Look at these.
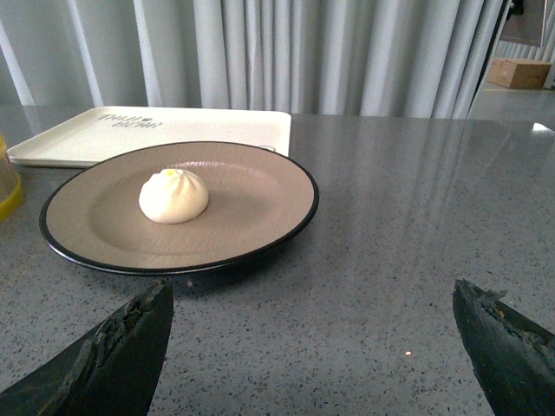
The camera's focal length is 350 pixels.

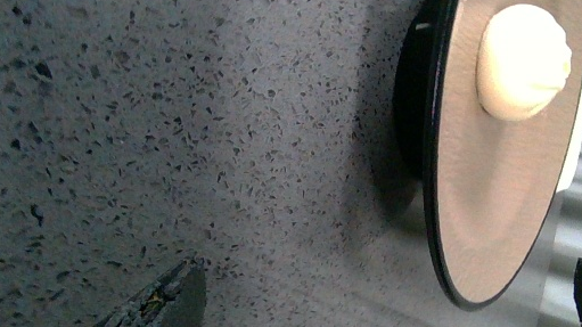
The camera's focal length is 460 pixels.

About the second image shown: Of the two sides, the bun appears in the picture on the right.
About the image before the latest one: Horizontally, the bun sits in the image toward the left.
